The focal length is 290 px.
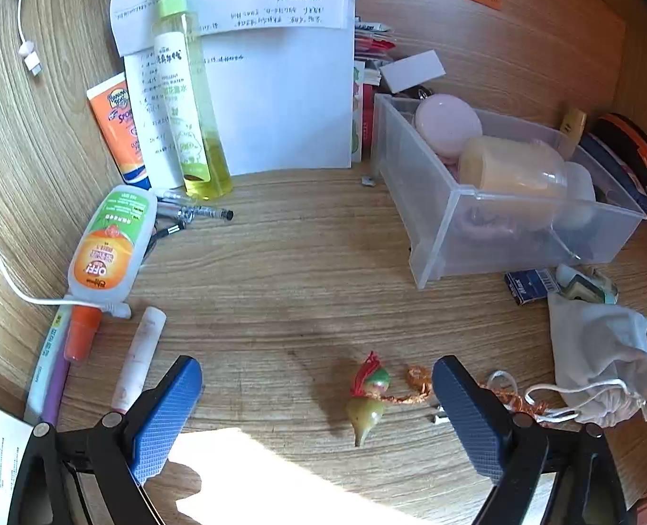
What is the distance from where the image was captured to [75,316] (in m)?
0.140

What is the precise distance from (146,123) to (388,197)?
0.242 meters

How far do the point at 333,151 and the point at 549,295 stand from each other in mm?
229

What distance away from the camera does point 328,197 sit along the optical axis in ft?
0.822

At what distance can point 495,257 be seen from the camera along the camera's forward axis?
174 mm

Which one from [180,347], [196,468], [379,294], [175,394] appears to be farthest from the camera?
[379,294]

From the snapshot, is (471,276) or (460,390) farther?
(471,276)

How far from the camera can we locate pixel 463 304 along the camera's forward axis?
0.572 feet

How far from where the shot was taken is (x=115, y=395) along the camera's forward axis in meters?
0.116

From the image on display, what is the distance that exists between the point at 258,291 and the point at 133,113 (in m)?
0.217

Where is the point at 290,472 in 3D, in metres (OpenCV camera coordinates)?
(-0.015, 0.099, 0.111)

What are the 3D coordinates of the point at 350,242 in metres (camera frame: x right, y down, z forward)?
(0.020, -0.015, 0.212)

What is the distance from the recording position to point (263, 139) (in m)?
0.258

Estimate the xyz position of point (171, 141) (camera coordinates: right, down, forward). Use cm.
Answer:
(-14.6, -12.0, 23.8)

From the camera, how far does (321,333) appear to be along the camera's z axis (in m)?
0.163

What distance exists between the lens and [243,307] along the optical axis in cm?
17.5

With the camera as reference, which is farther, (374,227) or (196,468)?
(374,227)

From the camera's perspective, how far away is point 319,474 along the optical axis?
111mm

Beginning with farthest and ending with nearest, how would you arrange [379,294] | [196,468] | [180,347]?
[379,294] → [180,347] → [196,468]

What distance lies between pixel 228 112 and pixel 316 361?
0.224 m

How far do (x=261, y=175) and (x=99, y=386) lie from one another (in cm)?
23.5

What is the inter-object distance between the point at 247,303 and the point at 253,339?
0.026 meters

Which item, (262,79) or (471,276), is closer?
(471,276)
